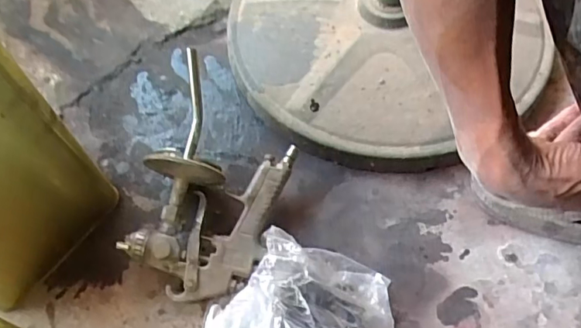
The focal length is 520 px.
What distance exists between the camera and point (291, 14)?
688 mm

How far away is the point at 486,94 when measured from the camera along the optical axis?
34.0cm

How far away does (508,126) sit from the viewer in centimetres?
35.0

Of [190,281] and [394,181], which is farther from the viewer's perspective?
[394,181]

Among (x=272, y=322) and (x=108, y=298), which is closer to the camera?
(x=272, y=322)

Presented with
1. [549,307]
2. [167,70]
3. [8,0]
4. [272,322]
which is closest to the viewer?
[272,322]

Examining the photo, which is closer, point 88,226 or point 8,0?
point 88,226

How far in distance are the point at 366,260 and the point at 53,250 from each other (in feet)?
1.084

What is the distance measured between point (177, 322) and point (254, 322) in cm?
14.3

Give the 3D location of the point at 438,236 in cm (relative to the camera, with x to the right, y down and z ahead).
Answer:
(16.0, 7.8, 55.6)

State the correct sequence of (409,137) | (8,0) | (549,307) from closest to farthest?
1. (549,307)
2. (409,137)
3. (8,0)

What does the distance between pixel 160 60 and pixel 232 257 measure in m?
0.330

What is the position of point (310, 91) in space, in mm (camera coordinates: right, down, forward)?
(24, -87, 620)

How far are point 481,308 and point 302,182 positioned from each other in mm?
229

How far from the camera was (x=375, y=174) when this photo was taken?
23.39 inches

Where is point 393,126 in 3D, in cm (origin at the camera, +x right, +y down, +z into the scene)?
(11.8, -4.2, 58.7)

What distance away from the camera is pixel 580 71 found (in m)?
0.363

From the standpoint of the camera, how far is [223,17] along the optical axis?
0.767 metres

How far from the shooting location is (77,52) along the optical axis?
2.396 ft

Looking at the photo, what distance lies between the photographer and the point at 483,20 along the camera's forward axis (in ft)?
1.026

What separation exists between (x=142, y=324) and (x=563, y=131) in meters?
0.440

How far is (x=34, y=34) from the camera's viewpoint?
75.4cm

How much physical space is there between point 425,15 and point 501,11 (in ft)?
0.147
